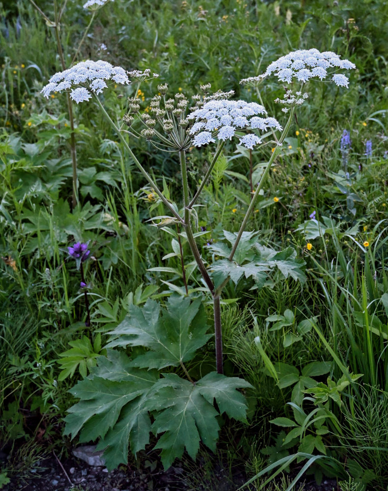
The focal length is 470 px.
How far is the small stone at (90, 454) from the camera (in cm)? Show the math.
Edges: (72, 453), (102, 453)
True size ≈ 14.1 cm
Size in the image = 102 - 72 = 30 px
Distance from the camera = focal length × true size / size in the image = 470 × 14.1 / 30 = 220.9 cm
